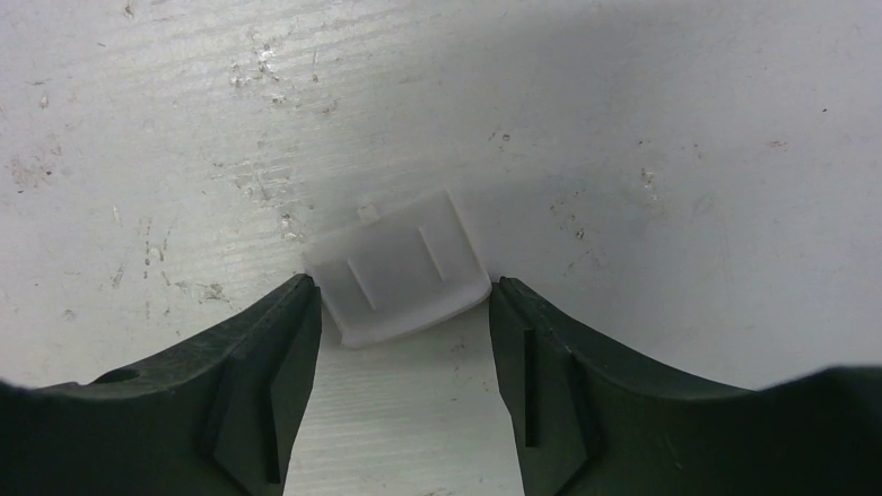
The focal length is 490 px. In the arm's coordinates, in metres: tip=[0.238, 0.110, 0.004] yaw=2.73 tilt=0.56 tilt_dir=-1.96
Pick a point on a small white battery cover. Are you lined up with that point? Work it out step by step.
Small white battery cover: at (400, 268)
Where the gripper would land: (404, 282)
Gap right in the image ~ -0.001 m
Gap up in the image ~ 0.005 m
Image right, in the arm's axes = (cos(yaw), sin(yaw)) = (cos(2.73), sin(2.73)) = (-0.916, 0.400)
Image up, in the arm's axes = (-sin(yaw), cos(yaw)) = (-0.400, -0.916)
Move = gap right * image right + gap up * image up = -0.001 * (-0.916, 0.400) + 0.005 * (-0.400, -0.916) = (-0.001, -0.005) m
Goal = tip + move = (0.238, 0.110) + (-0.001, -0.005) = (0.237, 0.105) m
Distance to move = sqrt((-0.001)**2 + (-0.005)**2) = 0.005 m
Lined up (within 0.02 m)? 0.005 < 0.02, so yes
